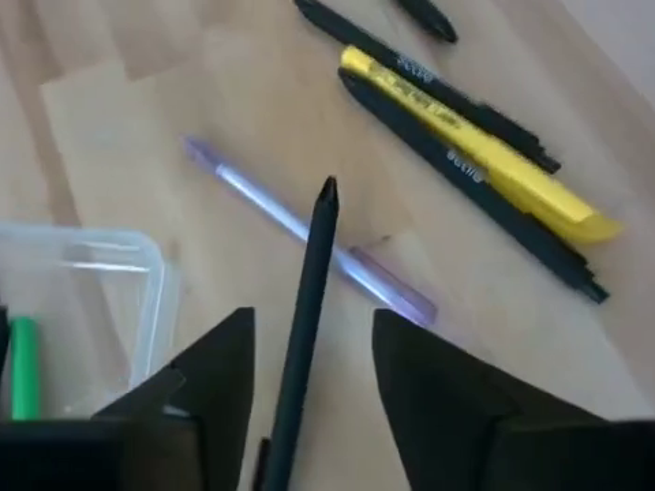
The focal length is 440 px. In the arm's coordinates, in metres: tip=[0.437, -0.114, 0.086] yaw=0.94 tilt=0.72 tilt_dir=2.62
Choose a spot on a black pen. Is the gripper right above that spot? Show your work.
Black pen: at (303, 328)
Going straight down, the gripper lands at: (316, 359)
Offset right in the image ≈ -0.004 m
Offset up in the image ≈ 0.012 m
Image right, in the arm's axes = (cos(yaw), sin(yaw)) = (cos(0.94), sin(0.94)) = (0.590, 0.808)
Image up, in the arm's axes = (-sin(yaw), cos(yaw)) = (-0.808, 0.590)
Move = offset right · image right + offset up · image up = -0.004 · (0.590, 0.808) + 0.012 · (-0.808, 0.590) = (-0.012, 0.004) m
Goal = tip + move = (0.437, -0.114) + (-0.012, 0.004) = (0.425, -0.110) m
Distance to move = √((-0.012)² + 0.004²) = 0.013 m
Lined up (within 0.02 m)? 0.013 < 0.02, so yes
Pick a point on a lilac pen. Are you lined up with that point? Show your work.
Lilac pen: at (268, 203)
Going straight down, the gripper lands at: (316, 359)
Offset right in the image ≈ -0.019 m
Offset up in the image ≈ 0.069 m
Image right, in the arm's axes = (cos(yaw), sin(yaw)) = (cos(0.94), sin(0.94)) = (0.590, 0.808)
Image up, in the arm's axes = (-sin(yaw), cos(yaw)) = (-0.808, 0.590)
Move = offset right · image right + offset up · image up = -0.019 · (0.590, 0.808) + 0.069 · (-0.808, 0.590) = (-0.067, 0.025) m
Goal = tip + move = (0.437, -0.114) + (-0.067, 0.025) = (0.370, -0.089) m
Distance to move = √((-0.067)² + 0.025²) = 0.072 m
Lined up (within 0.02 m)? 0.072 ≥ 0.02, so no
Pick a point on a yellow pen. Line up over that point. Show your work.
Yellow pen: at (475, 143)
Going straight down, the gripper lands at: (316, 359)
Offset right in the image ≈ 0.069 m
Offset up in the image ≈ 0.087 m
Image right, in the arm's axes = (cos(yaw), sin(yaw)) = (cos(0.94), sin(0.94)) = (0.590, 0.808)
Image up, in the arm's axes = (-sin(yaw), cos(yaw)) = (-0.808, 0.590)
Move = offset right · image right + offset up · image up = 0.069 · (0.590, 0.808) + 0.087 · (-0.808, 0.590) = (-0.030, 0.107) m
Goal = tip + move = (0.437, -0.114) + (-0.030, 0.107) = (0.407, -0.007) m
Distance to move = √((-0.030)² + 0.107²) = 0.111 m
Lined up before the move (within 0.02 m)? 0.111 ≥ 0.02, so no
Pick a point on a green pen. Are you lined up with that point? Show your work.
Green pen: at (25, 367)
Going straight down, the gripper lands at: (316, 359)
Offset right in the image ≈ -0.117 m
Offset up in the image ≈ -0.003 m
Image right, in the arm's axes = (cos(yaw), sin(yaw)) = (cos(0.94), sin(0.94)) = (0.590, 0.808)
Image up, in the arm's axes = (-sin(yaw), cos(yaw)) = (-0.808, 0.590)
Move = offset right · image right + offset up · image up = -0.117 · (0.590, 0.808) + (-0.003) · (-0.808, 0.590) = (-0.067, -0.096) m
Goal = tip + move = (0.437, -0.114) + (-0.067, -0.096) = (0.370, -0.210) m
Distance to move = √((-0.067)² + (-0.096)²) = 0.117 m
Lined up (within 0.02 m)? 0.117 ≥ 0.02, so no
